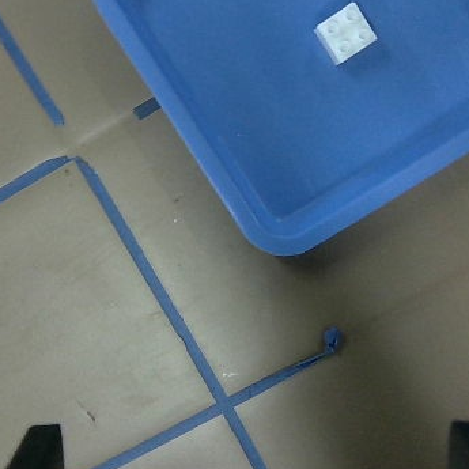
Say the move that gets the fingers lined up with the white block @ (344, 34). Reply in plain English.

The move is 3.3 in to the right and 5.7 in up.

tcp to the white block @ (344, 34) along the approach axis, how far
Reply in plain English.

Roughly 12.6 in ahead of the tips.

